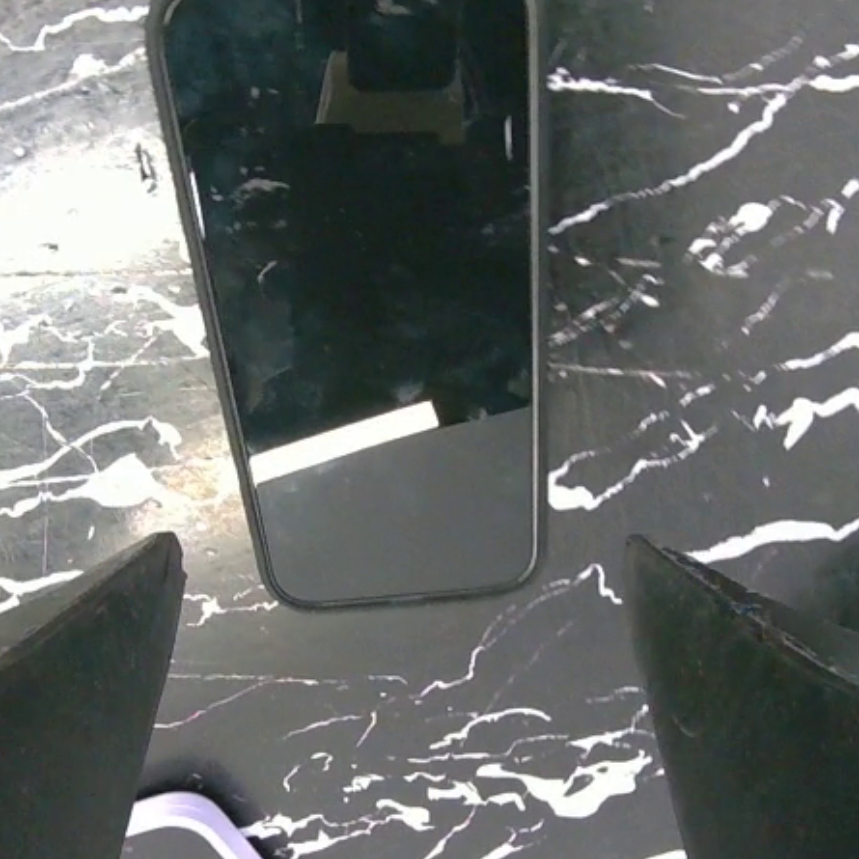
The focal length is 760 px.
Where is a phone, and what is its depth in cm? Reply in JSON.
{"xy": [354, 124], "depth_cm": 14.6}
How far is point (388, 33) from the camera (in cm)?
13.9
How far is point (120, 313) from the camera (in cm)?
17.4
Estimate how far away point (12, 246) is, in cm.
16.5
